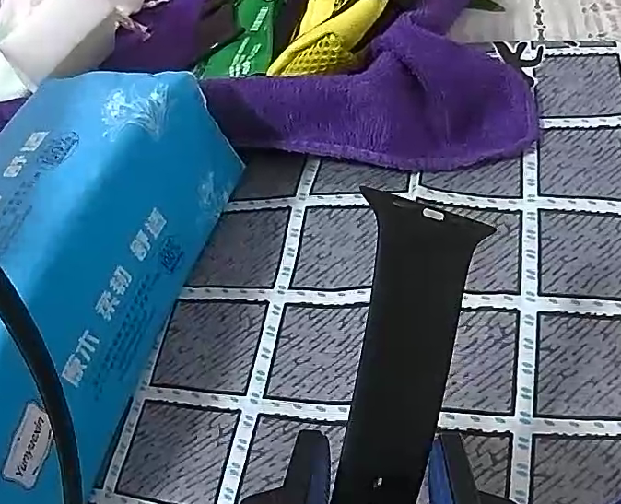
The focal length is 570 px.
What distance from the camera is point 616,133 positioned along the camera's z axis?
0.19 meters

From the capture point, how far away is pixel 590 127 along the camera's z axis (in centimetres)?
19.2

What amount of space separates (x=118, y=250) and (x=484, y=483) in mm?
128

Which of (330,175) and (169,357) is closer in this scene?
(169,357)

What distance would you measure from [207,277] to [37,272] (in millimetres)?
70

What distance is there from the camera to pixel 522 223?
18.0 cm

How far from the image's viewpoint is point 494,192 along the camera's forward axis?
191mm

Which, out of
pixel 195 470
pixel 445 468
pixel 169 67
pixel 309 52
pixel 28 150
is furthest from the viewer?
pixel 169 67

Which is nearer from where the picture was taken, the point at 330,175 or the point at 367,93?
the point at 367,93

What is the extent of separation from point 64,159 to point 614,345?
0.592 ft

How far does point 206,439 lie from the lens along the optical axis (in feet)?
0.54

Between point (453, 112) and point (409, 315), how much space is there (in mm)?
109

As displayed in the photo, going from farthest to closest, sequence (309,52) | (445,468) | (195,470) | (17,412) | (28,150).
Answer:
(309,52) → (28,150) → (195,470) → (17,412) → (445,468)

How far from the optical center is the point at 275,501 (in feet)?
0.30

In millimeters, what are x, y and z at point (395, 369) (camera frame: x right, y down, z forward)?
(17, 23, 111)

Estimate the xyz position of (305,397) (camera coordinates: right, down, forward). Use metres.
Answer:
(-0.002, 0.043, 0.166)

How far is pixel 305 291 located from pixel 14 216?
9.9cm

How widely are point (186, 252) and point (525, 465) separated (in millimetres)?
134

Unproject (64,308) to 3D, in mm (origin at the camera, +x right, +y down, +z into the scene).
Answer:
(-72, 15, 154)

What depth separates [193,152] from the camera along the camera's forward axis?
0.20 meters

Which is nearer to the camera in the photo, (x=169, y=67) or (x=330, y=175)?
(x=330, y=175)

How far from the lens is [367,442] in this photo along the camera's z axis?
110 millimetres

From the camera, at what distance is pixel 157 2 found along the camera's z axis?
34.2cm
